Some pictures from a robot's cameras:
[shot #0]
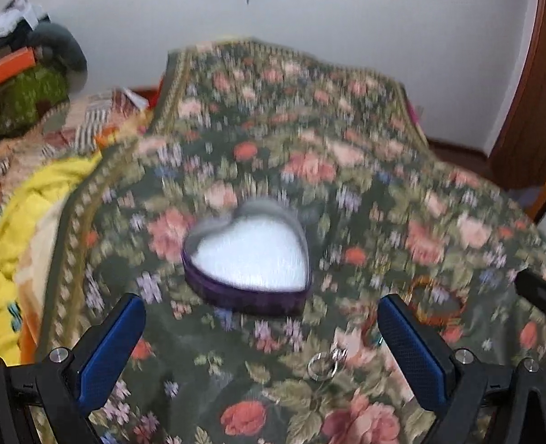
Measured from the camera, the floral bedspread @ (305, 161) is 12 inches away.
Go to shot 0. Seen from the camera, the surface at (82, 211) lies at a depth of 10 inches.
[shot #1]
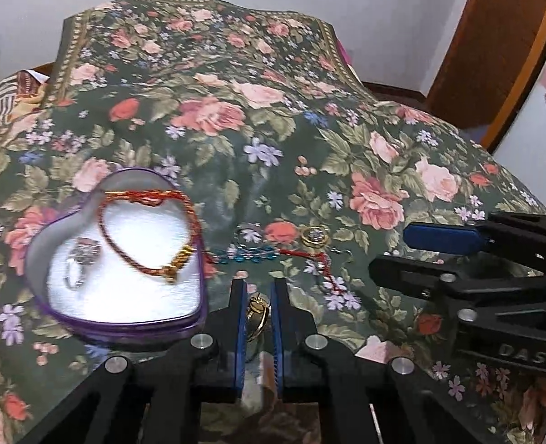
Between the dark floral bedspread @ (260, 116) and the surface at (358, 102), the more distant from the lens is the surface at (358, 102).
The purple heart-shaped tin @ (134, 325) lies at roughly 4 inches from the camera.
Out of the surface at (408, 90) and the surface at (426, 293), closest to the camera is the surface at (426, 293).
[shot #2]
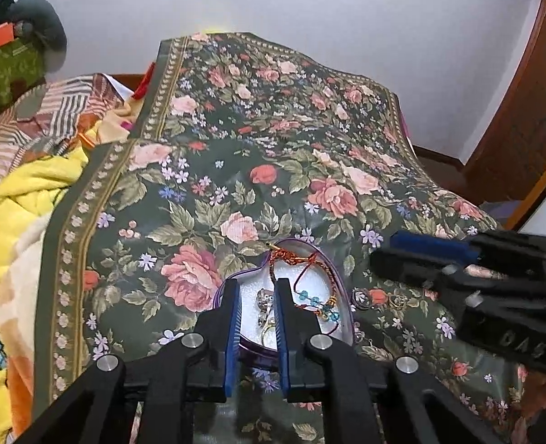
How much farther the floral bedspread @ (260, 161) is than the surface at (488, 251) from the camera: 7 inches.
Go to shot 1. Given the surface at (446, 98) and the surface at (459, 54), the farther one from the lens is the surface at (446, 98).
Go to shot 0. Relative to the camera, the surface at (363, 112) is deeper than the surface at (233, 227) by 19 inches.
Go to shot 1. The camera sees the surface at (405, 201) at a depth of 9 inches.
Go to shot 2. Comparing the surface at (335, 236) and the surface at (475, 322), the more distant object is the surface at (335, 236).
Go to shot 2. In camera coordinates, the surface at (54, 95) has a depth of 26 inches.
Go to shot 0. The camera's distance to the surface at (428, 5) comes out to 43 inches.
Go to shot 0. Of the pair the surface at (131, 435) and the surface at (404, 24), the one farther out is the surface at (404, 24).
